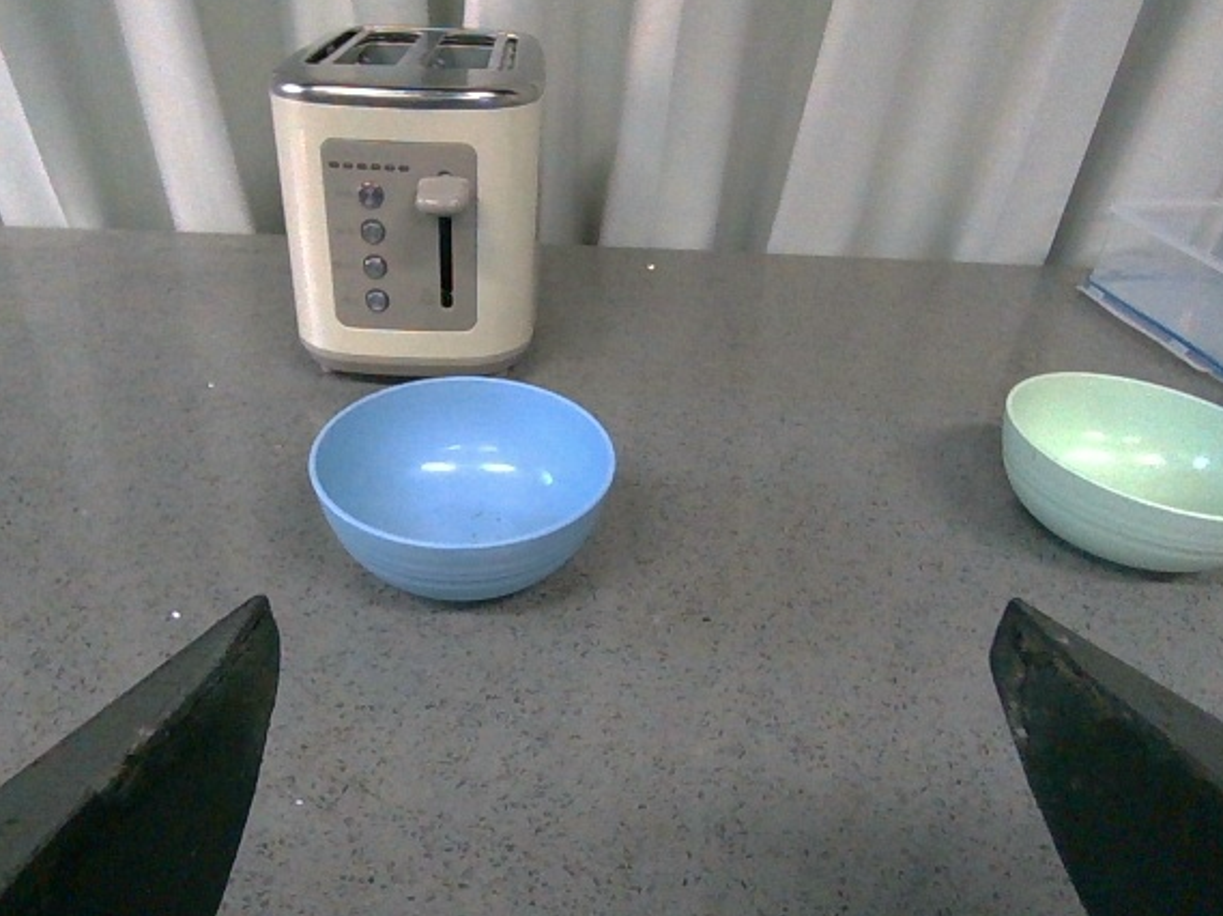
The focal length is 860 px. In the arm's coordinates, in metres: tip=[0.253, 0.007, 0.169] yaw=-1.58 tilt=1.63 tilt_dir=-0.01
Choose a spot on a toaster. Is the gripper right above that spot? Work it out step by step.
Toaster: at (409, 211)
Going straight down, the gripper lands: below the picture
Offset right in the picture: about -0.084 m
Offset up in the picture: about 0.397 m
Picture right, in the arm's axes = (cos(yaw), sin(yaw)) = (cos(-1.58), sin(-1.58)) = (-0.009, -1.000)
Picture up, in the arm's axes = (-sin(yaw), cos(yaw)) = (1.000, -0.009)
Move = offset right * picture right + offset up * picture up = -0.084 * (-0.009, -1.000) + 0.397 * (1.000, -0.009) = (0.398, 0.080) m
New position = tip + move = (0.253, 0.007) + (0.398, 0.080) = (0.651, 0.087) m
Distance to move = sqrt(0.398^2 + 0.080^2) = 0.406 m
Lined up (within 0.02 m)? 0.406 >= 0.02, so no
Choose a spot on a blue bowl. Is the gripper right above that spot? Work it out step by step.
Blue bowl: at (465, 484)
Going straight down, the gripper lands: below the picture
Offset right in the picture: about -0.047 m
Offset up in the picture: about 0.306 m
Picture right, in the arm's axes = (cos(yaw), sin(yaw)) = (cos(-1.58), sin(-1.58)) = (-0.009, -1.000)
Picture up, in the arm's axes = (-sin(yaw), cos(yaw)) = (1.000, -0.009)
Move = offset right * picture right + offset up * picture up = -0.047 * (-0.009, -1.000) + 0.306 * (1.000, -0.009) = (0.306, 0.044) m
New position = tip + move = (0.253, 0.007) + (0.306, 0.044) = (0.559, 0.051) m
Distance to move = sqrt(0.306^2 + 0.044^2) = 0.309 m
Lined up (within 0.02 m)? 0.309 >= 0.02, so no
